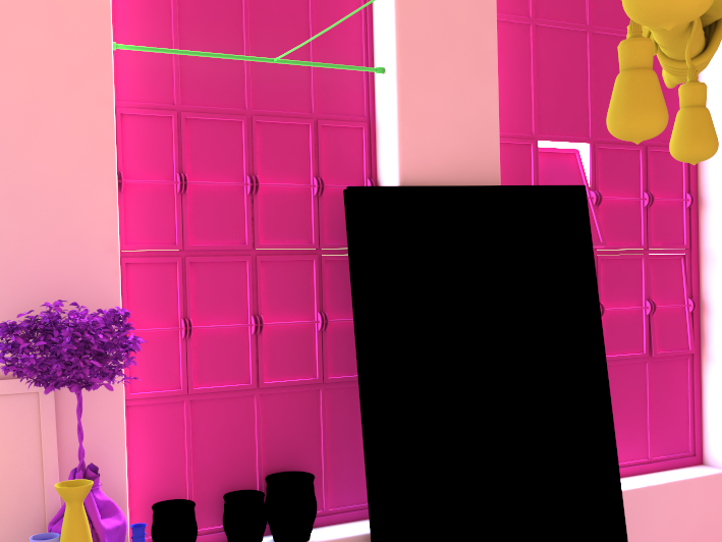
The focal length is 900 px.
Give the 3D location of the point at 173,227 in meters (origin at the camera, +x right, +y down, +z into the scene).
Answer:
(-0.77, -0.18, 3.70)

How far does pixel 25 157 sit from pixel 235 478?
1563 millimetres

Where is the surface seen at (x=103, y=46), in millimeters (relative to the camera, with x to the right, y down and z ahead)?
(-960, -835, 3372)

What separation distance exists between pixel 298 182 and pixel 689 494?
2.66 m

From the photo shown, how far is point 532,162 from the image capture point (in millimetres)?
4577

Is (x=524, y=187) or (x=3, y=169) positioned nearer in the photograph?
(x=3, y=169)

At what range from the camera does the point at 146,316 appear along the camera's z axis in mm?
3638

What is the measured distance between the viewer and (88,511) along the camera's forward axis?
2.92 meters

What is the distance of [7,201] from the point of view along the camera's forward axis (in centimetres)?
320

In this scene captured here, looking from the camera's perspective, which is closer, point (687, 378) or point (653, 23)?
point (653, 23)

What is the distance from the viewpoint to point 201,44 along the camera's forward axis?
12.4 ft

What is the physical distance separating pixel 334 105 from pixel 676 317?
232cm

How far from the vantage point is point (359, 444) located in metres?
4.09

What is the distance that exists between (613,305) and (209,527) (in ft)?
7.94

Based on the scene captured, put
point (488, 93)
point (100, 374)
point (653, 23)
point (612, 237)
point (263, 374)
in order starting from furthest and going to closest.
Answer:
point (612, 237) → point (488, 93) → point (263, 374) → point (100, 374) → point (653, 23)

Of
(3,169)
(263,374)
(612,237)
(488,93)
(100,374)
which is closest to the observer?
(100,374)

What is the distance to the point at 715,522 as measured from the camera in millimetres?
4845

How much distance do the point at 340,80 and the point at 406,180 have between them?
552 millimetres

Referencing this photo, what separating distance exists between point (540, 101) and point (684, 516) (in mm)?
2288

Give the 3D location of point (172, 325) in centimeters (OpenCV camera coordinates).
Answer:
(-78, 22, 369)

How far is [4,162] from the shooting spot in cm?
320

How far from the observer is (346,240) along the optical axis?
4.08 m

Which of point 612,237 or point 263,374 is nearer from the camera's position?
point 263,374
